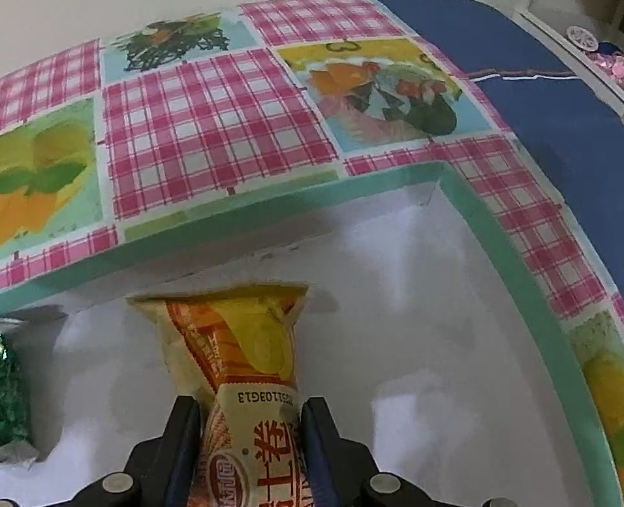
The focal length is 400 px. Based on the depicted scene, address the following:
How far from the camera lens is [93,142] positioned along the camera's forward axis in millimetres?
214

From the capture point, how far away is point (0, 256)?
0.570ft

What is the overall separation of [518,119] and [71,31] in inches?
14.46

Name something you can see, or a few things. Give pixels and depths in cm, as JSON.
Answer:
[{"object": "white tray", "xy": [467, 338], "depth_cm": 16.6}, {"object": "orange wafer pack", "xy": [249, 417], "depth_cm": 10.2}]

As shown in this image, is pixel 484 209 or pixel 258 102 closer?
pixel 484 209

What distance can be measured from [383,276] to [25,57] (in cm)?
34.6

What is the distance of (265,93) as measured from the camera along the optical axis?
241 millimetres

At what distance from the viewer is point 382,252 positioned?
0.609 feet

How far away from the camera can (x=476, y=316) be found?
172 millimetres

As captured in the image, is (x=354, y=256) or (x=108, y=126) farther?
(x=108, y=126)

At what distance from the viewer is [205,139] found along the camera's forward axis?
21.8 cm

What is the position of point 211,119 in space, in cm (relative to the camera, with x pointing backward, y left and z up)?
(-22.5, 5.7, 8.1)

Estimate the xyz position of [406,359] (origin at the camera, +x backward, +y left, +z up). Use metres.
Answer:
(-0.160, -0.040, -0.043)

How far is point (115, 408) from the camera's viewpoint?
0.14 metres

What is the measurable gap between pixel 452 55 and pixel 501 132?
0.10 metres

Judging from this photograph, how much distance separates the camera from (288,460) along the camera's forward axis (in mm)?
99

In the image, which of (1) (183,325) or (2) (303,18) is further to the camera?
(2) (303,18)

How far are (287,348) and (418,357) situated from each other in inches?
2.59
